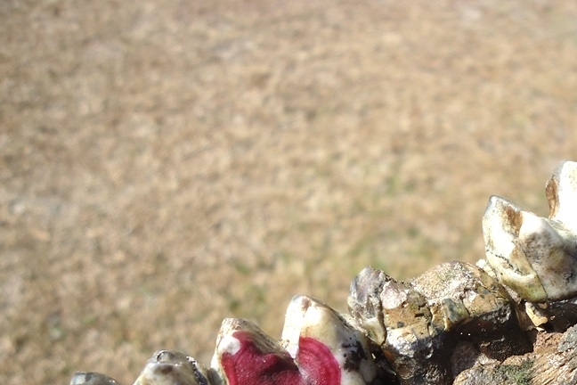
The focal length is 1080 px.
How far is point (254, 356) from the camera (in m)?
0.148
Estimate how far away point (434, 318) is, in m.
0.150
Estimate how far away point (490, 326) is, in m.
0.150
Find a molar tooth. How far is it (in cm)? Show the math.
Position in the image: (436, 321)
Edges: (353, 315), (524, 333)
Size in the image = √((524 - 353)² + (333 - 315)²) = 172 px
Real size ≈ 2.4 cm
Distance = focal length × real size / size in the image = 1080 × 2.4 / 172 = 15.1 cm
